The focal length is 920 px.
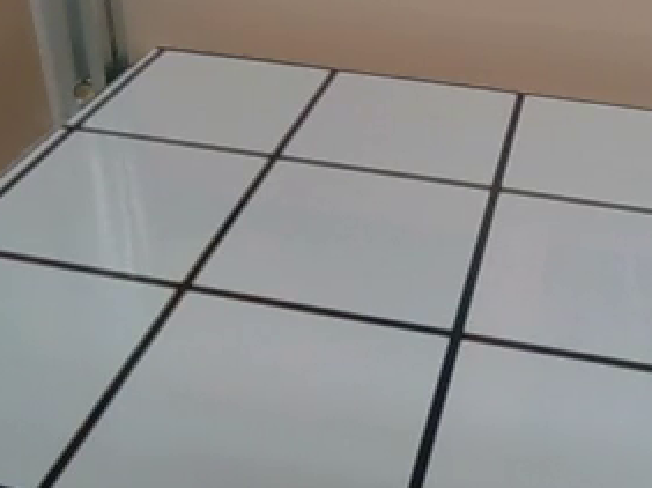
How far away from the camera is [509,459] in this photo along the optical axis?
0.264m

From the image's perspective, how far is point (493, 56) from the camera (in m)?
0.481

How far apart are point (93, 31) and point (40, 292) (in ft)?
0.761

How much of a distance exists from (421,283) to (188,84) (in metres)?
0.204

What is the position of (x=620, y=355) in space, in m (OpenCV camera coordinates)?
(0.099, 0.037, 0.301)

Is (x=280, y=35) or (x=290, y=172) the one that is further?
(x=280, y=35)

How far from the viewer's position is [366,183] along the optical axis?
395 millimetres

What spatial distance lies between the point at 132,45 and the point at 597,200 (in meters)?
0.291

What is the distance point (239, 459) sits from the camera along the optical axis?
0.267 meters

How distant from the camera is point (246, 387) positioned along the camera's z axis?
291 millimetres

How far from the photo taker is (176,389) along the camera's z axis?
291 mm

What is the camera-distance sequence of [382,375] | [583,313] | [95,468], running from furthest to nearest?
1. [583,313]
2. [382,375]
3. [95,468]

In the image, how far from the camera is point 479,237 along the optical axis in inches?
14.18

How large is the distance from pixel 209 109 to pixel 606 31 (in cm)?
20.5

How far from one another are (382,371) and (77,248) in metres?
0.134

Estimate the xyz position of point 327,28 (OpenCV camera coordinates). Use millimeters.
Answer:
(1, -117, 499)

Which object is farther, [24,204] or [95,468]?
[24,204]

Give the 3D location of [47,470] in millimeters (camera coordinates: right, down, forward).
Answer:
(-79, 64, 265)

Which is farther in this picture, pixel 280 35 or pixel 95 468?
pixel 280 35

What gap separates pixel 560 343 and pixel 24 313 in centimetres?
18.5

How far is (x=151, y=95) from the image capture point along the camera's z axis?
470 mm

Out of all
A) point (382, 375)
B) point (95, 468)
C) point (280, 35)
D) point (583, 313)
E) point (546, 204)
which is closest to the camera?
point (95, 468)

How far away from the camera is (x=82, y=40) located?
51.5 centimetres
